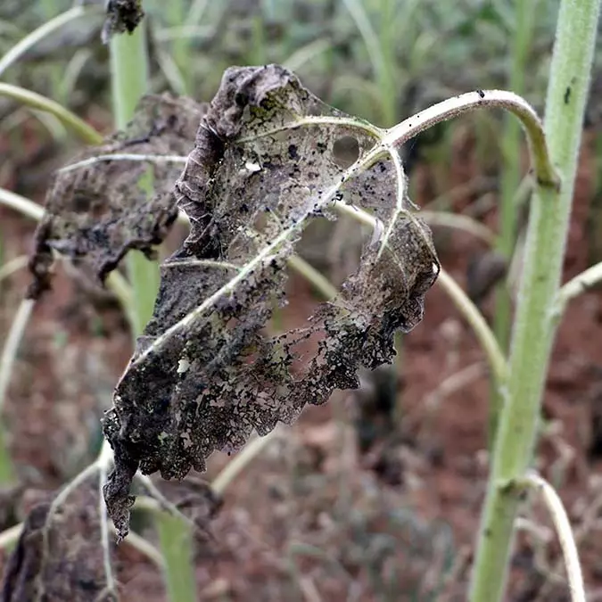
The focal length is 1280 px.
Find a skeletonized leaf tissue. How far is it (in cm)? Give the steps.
Location: (246, 276)
Edge pixels: (125, 532), (339, 111)
Size in pixels = √((339 − 125)² + (532 − 111)²) = 472 px
Real size ≈ 16.5 cm
Depth = focal length × real size / size in pixels = 1280 × 16.5 / 472 = 44.7 cm
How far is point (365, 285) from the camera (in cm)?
45.3
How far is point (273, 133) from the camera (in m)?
0.457
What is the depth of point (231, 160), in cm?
45.7
